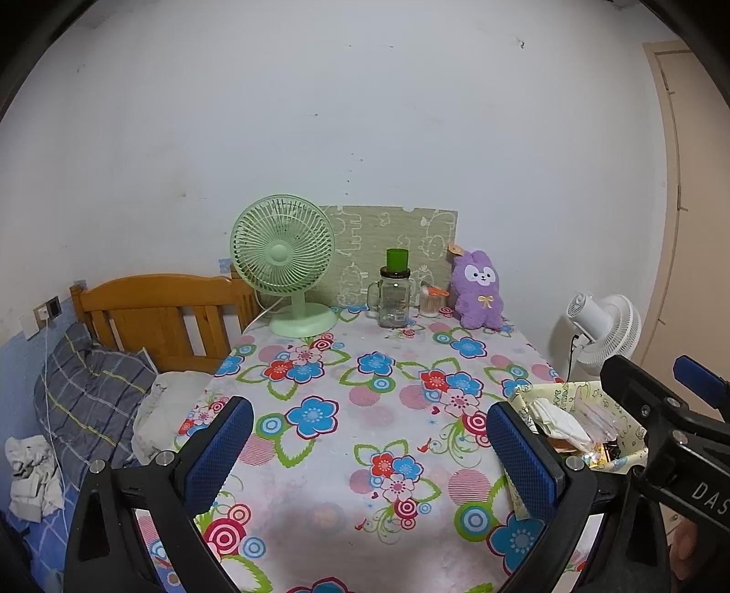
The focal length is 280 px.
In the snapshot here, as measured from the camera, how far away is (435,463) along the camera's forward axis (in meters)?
0.329

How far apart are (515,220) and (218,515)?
0.932 meters

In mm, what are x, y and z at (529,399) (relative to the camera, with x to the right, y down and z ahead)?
(217, 108, 321)

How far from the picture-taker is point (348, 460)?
338mm

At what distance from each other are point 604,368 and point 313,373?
0.476 meters

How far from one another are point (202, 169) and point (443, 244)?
0.723 meters

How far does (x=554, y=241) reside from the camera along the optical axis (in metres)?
0.733

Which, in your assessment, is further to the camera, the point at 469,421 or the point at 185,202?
the point at 185,202

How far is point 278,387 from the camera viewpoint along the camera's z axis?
1.546ft

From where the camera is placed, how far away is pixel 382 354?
576mm

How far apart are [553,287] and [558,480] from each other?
0.950 metres

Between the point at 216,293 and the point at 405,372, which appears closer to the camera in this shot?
the point at 405,372

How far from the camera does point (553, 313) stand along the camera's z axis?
83.9 centimetres

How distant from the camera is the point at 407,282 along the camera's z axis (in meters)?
0.651

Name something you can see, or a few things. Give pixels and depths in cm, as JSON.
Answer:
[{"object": "green desk fan", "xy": [285, 264], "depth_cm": 52.0}, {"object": "plush", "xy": [477, 292], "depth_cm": 66.9}, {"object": "small jar", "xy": [429, 303], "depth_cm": 72.8}, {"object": "flowered tablecloth", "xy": [365, 388], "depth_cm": 47.6}]

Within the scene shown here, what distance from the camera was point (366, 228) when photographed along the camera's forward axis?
71.9cm

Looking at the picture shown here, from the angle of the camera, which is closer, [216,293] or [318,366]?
[318,366]

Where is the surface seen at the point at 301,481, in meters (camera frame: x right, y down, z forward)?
(-0.082, 0.203, 0.302)
